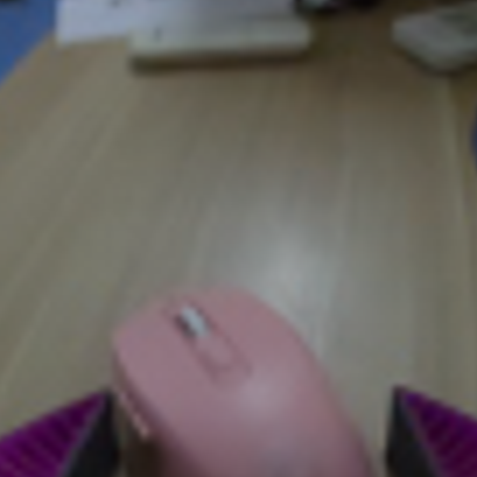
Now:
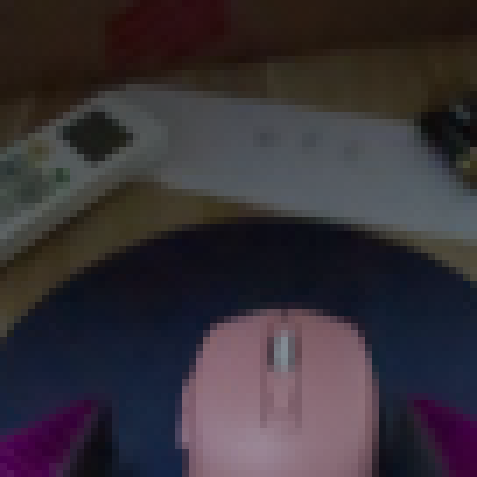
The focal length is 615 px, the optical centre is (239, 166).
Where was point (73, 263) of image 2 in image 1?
out of view
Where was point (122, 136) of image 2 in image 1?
out of view
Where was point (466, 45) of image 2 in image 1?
out of view
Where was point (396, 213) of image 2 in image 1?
out of view
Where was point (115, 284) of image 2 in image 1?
out of view
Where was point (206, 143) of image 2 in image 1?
out of view
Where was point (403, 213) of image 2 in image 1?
out of view
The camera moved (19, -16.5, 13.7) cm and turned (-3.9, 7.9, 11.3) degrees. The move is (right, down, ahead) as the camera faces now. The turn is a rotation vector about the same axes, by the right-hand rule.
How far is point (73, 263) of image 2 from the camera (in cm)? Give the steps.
Match in image 1: out of view, so can't triangulate
Depth by eye ≈ 27.0 cm
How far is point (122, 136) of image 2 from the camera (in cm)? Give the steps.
Match in image 1: out of view, so can't triangulate
Depth by eye ≈ 30.6 cm
